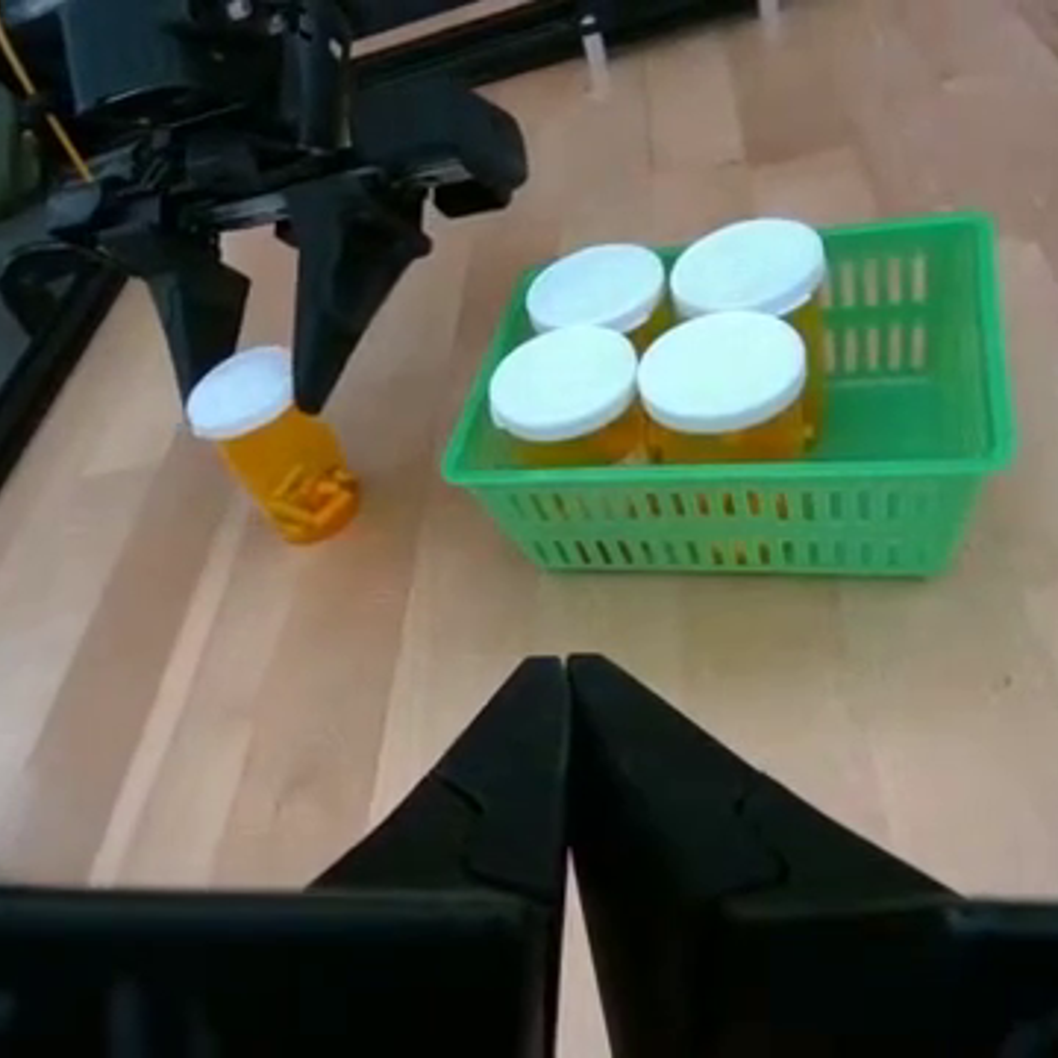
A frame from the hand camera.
Question: Find the true width of the pill bottle at [280, 451]. Use a full sentence.
Answer: The width across the pill bottle at [280, 451] works out to 3.6 cm.

Question: From end to end, how long is the pill bottle at [280, 451]? Use a full sentence.
Answer: The span of the pill bottle at [280, 451] along its longest direction is 7.4 cm.

Question: how wide would u say the white cap at [724, 365] is
Use a full sentence.
Answer: The white cap at [724, 365] is approximately 4.4 cm in width.

Question: Given the small bright green plastic basket and the pill bottle at [280, 451], return the one farther from the camera. Use a full sentence.
Answer: In this photo, of the small bright green plastic basket and the pill bottle at [280, 451], the more distant one is the pill bottle.

Question: Depth to the white cap at [724, 365], please. Use a full sentence.
Answer: The scene depth at the white cap at [724, 365] is 26.2 cm.

